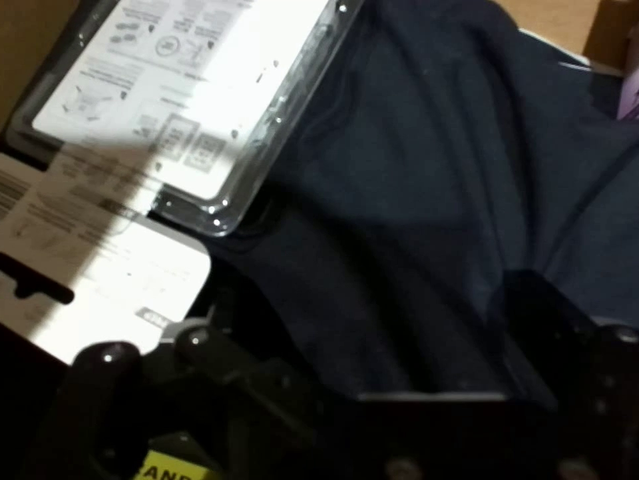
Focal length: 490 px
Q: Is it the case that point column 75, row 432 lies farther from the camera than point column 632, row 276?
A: no
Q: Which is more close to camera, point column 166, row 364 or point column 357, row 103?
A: point column 166, row 364
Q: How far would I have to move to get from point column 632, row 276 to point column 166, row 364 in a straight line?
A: 5.8in
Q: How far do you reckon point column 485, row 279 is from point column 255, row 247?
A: 3.1in
